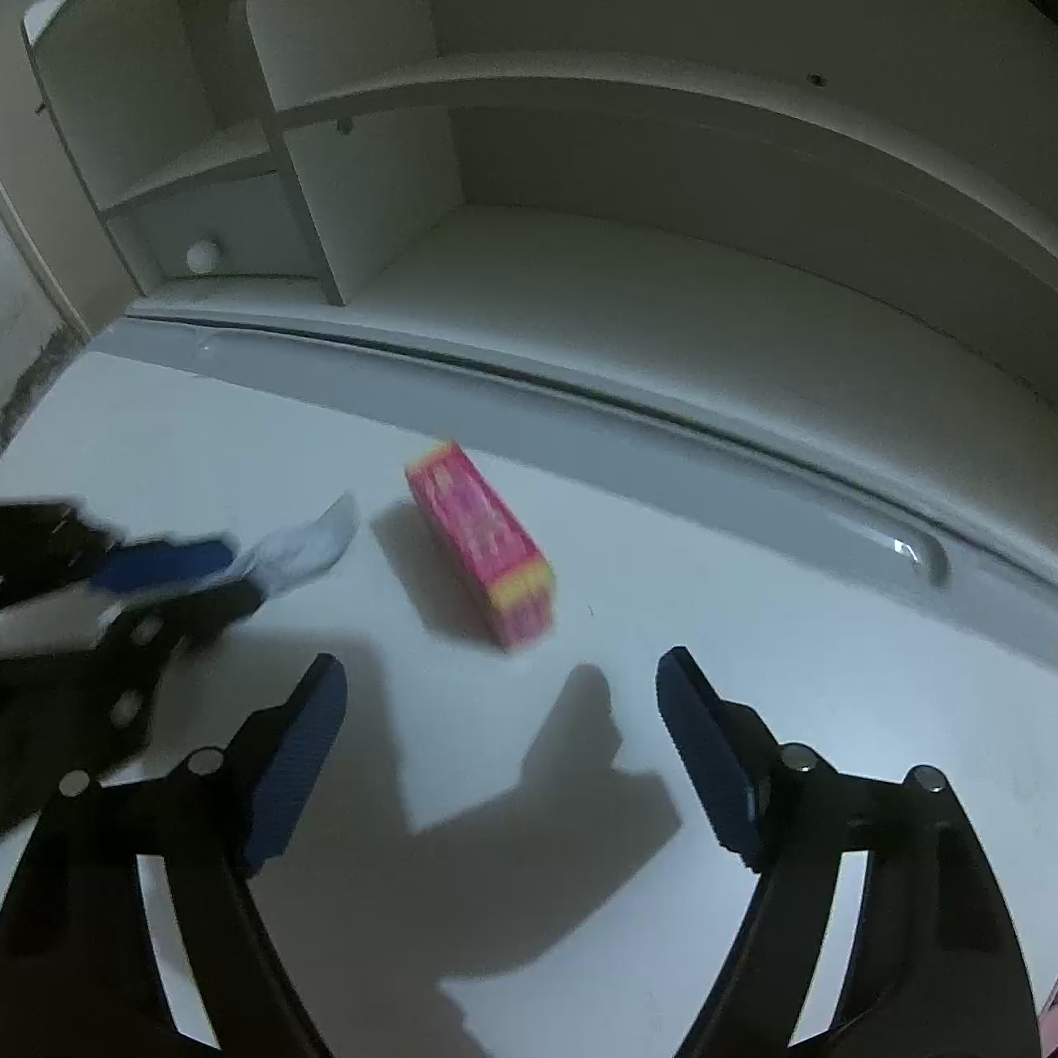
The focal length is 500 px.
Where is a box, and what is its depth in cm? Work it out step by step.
Position in the image: (482, 545)
Edge pixels: (455, 562), (520, 524)
Span in the image = sqrt((520 - 455)^2 + (562 - 524)^2) = 75 px
True span ≈ 1.9 cm
Depth = focal length * true span / span in the image = 500 * 1.9 / 75 = 12.7 cm
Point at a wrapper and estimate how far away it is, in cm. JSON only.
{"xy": [308, 545], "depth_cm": 16.9}
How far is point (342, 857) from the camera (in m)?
0.12
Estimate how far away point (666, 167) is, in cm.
23.0
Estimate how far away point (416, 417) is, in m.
0.21
